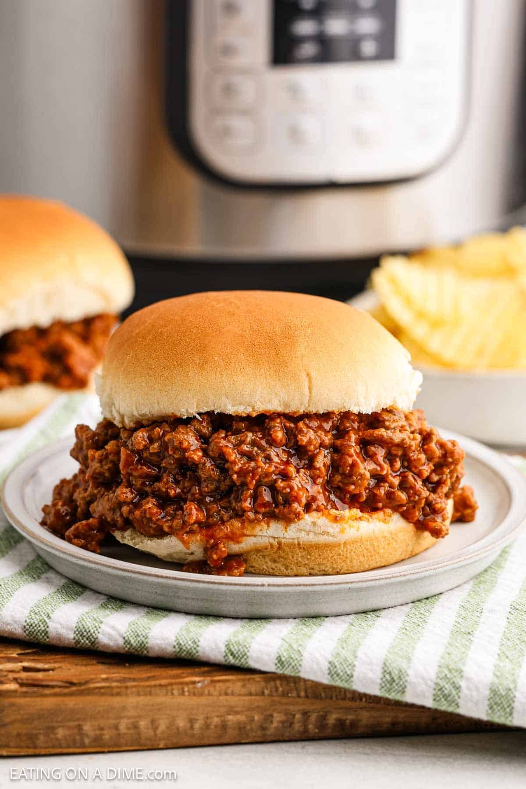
(1) How long would the bottom bun at (305, 544) be if I held it up to a ruler? Roughly is fine. Answer in a sentence.
Solution: The real-world length of the bottom bun at (305, 544) comes to approximately 98 millimetres.
(2) Report the longest visible dimension of the saucy meat mixture at (256, 475). Roughly is fine. Answer in a sentence.
Solution: Measured along its longest side, the saucy meat mixture at (256, 475) is about 127 millimetres.
(3) Edge to edge, how wide is the sloppy joe sandwich at (259, 442)? Roughly is fine. Answer in a sentence.
Solution: To grasp the sloppy joe sandwich at (259, 442), the gripper must open about 120 millimetres.
(4) how long is the top bun at (251, 359)
Roughly is fine. Answer in a sentence.
Solution: The length of the top bun at (251, 359) is about 95 millimetres.
